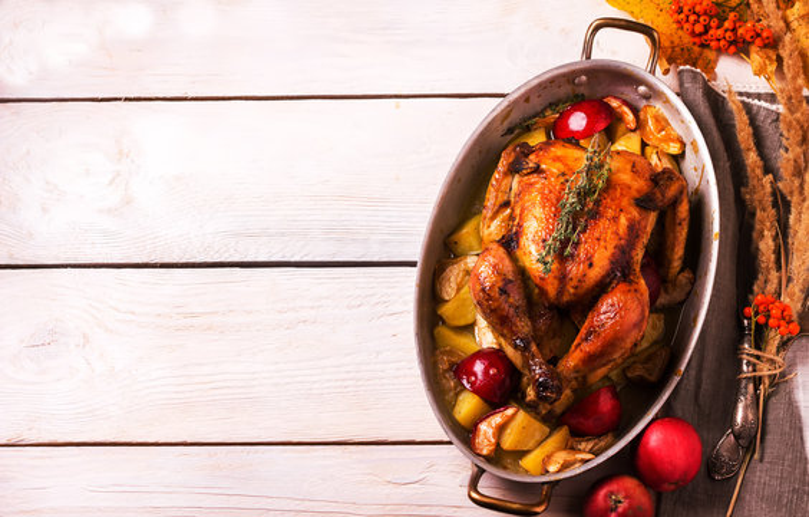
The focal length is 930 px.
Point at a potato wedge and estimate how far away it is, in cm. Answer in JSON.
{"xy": [522, 432], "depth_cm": 86.1}
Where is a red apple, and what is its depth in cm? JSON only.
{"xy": [669, 454], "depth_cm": 86.8}
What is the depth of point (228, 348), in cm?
99.7
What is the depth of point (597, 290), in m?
0.84
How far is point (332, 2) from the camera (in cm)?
103.5
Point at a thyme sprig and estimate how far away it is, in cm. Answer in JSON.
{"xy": [577, 204], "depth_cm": 81.9}
